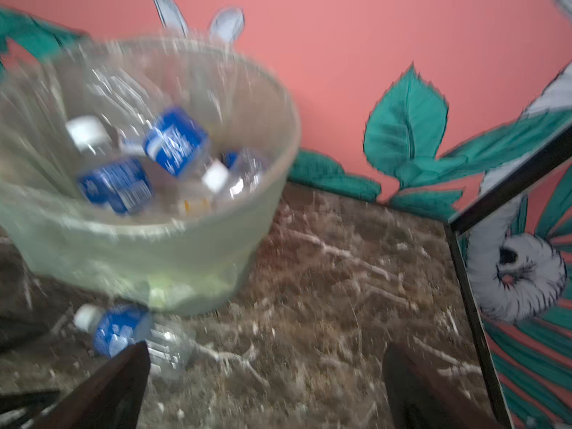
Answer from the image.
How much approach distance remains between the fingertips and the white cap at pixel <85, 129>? Around 22.4 centimetres.
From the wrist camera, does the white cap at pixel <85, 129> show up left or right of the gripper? Left.
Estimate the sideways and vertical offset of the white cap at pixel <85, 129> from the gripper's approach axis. 19.6 centimetres left, 5.1 centimetres up.
